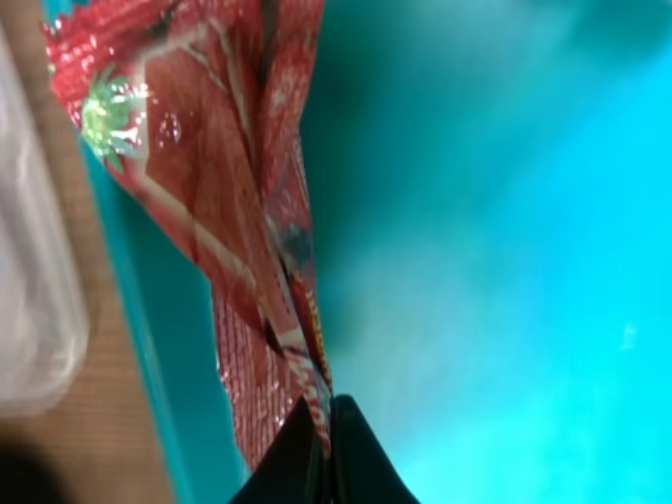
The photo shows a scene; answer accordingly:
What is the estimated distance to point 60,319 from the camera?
0.126 m

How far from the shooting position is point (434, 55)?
97mm

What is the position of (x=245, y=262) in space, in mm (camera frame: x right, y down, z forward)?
(-16, 2, 80)

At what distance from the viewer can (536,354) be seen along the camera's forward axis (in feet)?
0.420

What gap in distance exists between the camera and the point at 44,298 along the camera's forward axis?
0.401 ft

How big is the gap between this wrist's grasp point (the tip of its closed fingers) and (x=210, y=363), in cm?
5.0

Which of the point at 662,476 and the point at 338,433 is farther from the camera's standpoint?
the point at 662,476

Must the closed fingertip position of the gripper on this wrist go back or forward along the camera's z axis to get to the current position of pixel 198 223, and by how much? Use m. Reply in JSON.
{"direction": "back", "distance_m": 0.019}

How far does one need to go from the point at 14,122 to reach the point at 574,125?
0.129 meters

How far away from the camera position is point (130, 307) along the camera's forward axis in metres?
0.115

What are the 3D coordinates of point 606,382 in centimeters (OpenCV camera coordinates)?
(7.8, 3.8, 13.1)

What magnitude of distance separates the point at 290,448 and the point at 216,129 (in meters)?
0.051

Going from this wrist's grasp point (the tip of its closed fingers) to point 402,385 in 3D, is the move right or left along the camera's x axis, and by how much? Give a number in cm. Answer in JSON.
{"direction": "right", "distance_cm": 2.2}

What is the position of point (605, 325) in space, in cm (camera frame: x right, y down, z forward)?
(7.3, 2.0, 12.3)

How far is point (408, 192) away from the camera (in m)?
0.110

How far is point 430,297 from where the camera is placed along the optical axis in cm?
12.2

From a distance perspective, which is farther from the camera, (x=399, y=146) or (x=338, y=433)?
(x=399, y=146)

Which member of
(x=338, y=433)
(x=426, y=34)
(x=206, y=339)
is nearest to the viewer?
(x=338, y=433)

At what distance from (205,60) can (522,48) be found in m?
0.066

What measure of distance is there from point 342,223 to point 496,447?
89 mm

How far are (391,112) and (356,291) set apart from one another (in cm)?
4.7

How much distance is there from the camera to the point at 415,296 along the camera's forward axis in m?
0.122

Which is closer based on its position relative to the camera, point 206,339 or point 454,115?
point 454,115

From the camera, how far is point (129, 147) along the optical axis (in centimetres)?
7.0

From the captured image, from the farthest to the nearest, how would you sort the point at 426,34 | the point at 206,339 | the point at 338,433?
the point at 206,339
the point at 426,34
the point at 338,433

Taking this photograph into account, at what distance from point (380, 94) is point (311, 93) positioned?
0.015 meters

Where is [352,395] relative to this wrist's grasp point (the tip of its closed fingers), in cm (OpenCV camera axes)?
(0.8, 0.9, 4.2)
